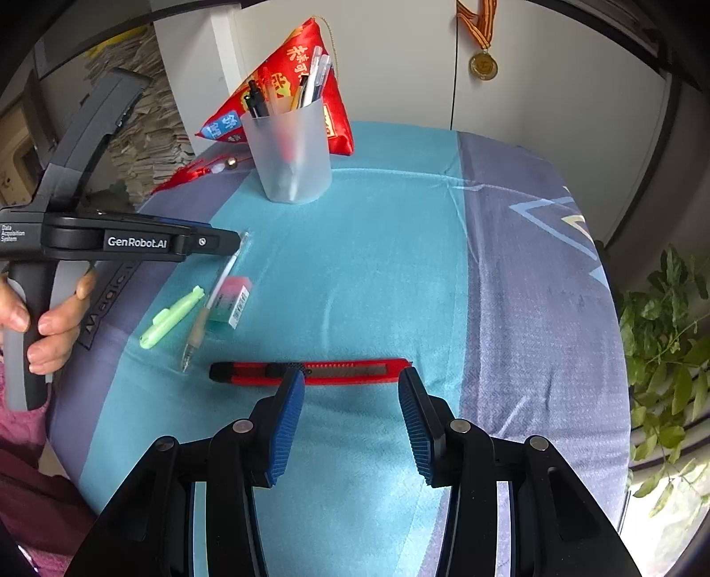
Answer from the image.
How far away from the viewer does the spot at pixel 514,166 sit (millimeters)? ~278 mm
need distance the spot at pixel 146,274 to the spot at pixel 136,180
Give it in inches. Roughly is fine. ~56 in
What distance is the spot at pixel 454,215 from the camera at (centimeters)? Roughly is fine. ~22 cm
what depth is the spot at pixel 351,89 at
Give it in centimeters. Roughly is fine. ~49 cm
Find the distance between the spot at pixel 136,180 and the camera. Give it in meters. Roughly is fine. ~1.03 m
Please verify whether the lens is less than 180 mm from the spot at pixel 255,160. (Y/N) N
